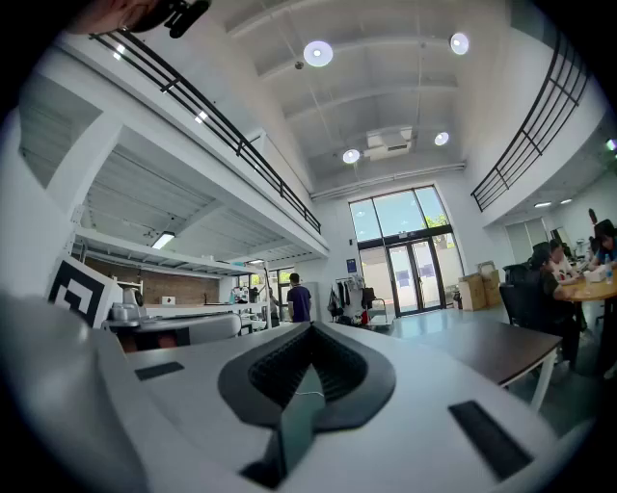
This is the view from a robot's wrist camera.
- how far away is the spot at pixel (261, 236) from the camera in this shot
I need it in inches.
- The depth is 136.1 in.
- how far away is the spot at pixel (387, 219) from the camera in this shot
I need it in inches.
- The depth is 197.6 in.
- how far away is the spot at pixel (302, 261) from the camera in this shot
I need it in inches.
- The depth is 217.4 in.
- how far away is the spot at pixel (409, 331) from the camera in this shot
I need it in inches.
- The depth is 111.3 in.
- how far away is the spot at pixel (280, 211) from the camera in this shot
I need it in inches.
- The depth is 98.5 in.
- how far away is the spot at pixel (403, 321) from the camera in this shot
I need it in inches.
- The depth is 144.5 in.
